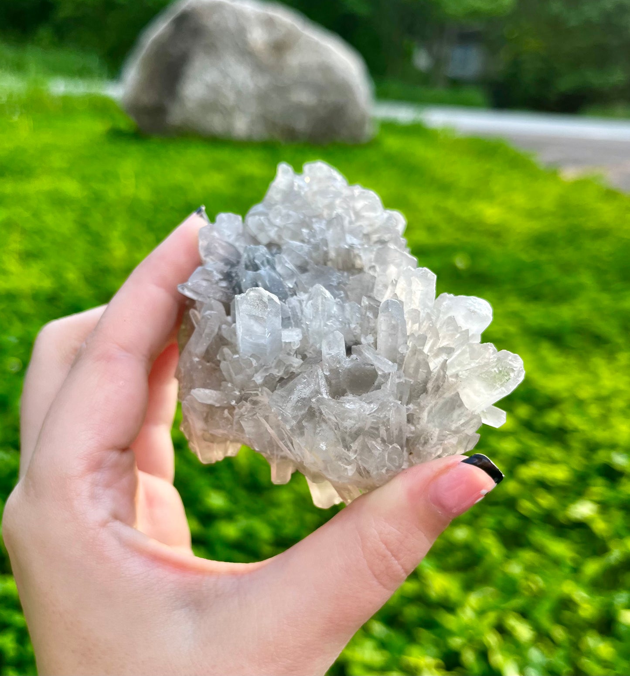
- The cloudy quartz crystal @ (332, 343) — how wide is it in reality? In millimetres, please. Number only.
= 83
